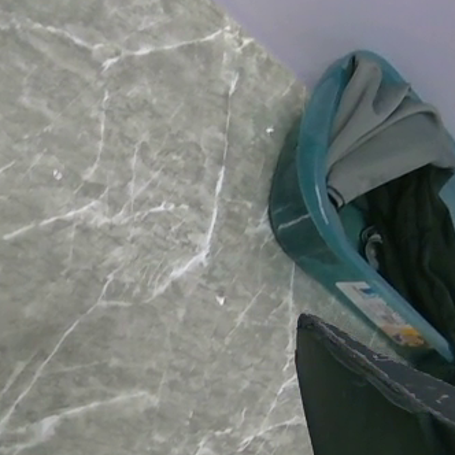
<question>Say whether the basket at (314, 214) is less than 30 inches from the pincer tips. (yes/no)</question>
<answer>yes</answer>
